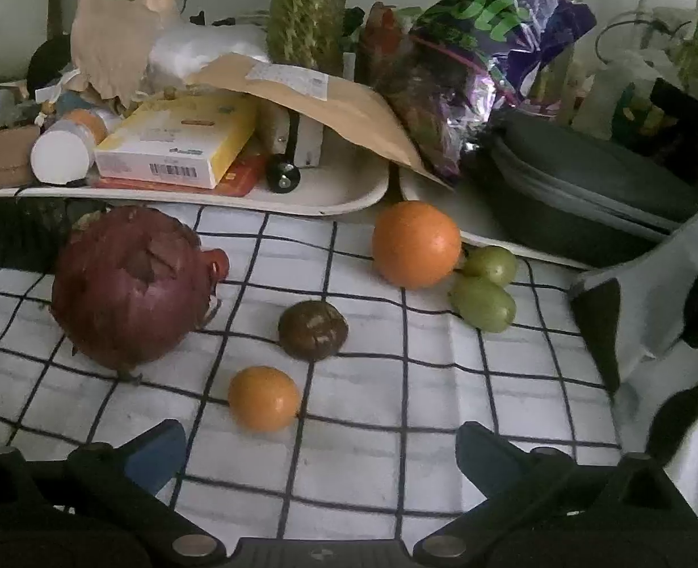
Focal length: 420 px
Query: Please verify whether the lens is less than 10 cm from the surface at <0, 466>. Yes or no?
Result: Yes
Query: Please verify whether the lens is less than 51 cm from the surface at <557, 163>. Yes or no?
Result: Yes
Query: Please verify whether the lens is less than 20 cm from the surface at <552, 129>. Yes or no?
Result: No
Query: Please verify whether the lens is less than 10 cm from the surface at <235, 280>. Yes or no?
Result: No
